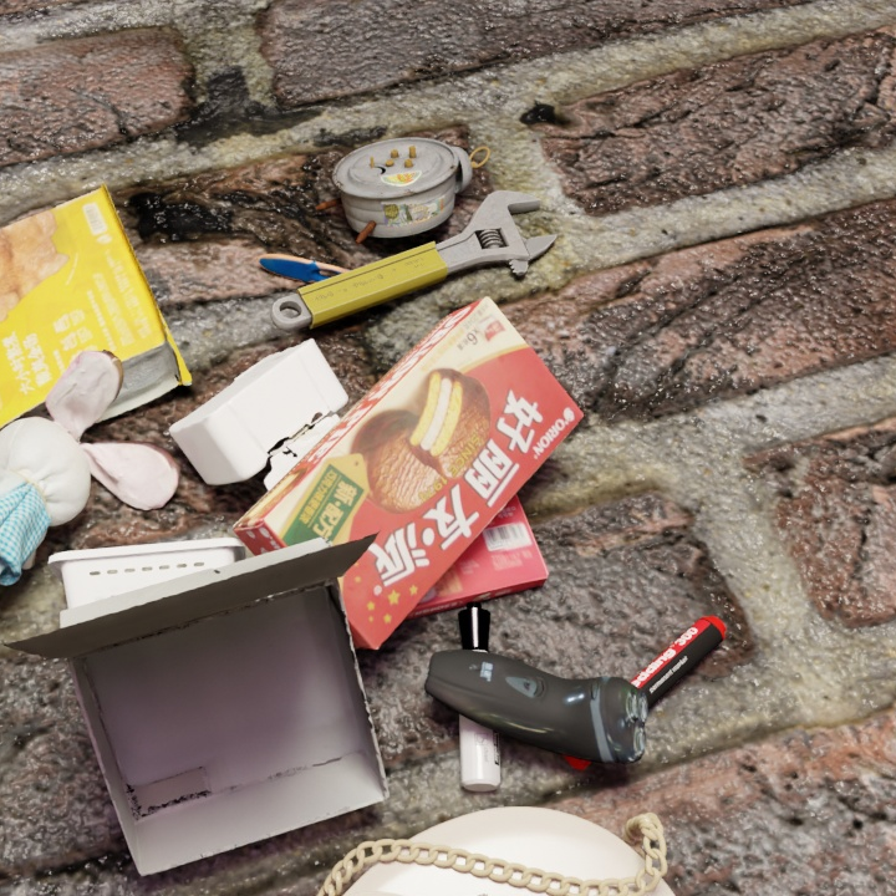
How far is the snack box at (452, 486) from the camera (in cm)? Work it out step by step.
Opposite edges: (560, 384), (343, 603)
Actual span ≈ 20.9 cm
Span in the image = √((560 - 343)² + (603 - 384)²) = 308 px
Focal length ≈ 1140 px
Distance = focal length · actual span / span in the image = 1140 · 20.9 / 308 = 77.4 cm
